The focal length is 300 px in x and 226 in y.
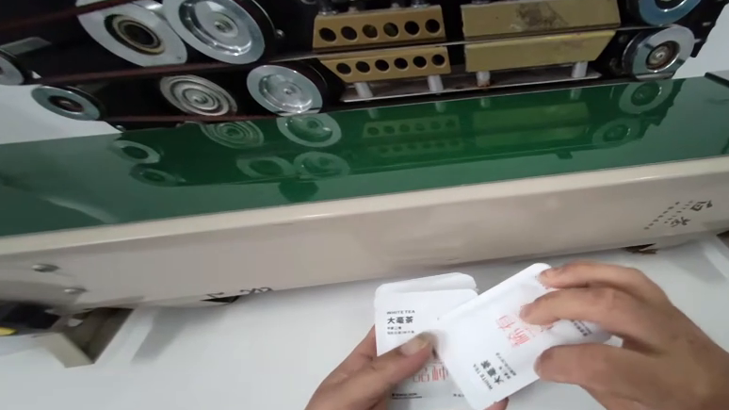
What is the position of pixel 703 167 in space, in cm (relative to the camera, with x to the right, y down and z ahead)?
(18.3, -3.3, 11.8)

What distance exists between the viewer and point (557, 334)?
0.125 metres

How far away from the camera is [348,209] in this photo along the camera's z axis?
18.8 centimetres

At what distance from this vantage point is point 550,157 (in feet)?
1.023

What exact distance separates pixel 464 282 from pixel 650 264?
190 mm

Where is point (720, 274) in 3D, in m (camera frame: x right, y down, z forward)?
(0.300, 0.076, 0.166)

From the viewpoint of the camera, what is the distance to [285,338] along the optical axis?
1.032 feet

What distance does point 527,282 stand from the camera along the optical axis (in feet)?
0.486

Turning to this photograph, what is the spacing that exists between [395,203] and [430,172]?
0.207 metres

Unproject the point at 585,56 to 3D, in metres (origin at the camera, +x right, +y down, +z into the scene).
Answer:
(0.164, -0.156, 0.205)

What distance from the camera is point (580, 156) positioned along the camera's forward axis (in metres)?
0.298

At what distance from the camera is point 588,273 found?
119 millimetres

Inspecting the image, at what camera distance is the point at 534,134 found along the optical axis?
268 mm

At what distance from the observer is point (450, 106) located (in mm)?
272

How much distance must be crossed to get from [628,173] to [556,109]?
14.8cm

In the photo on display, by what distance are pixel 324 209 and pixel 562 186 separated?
13.7 cm

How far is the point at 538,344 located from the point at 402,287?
96mm

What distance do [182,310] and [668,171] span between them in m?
0.417
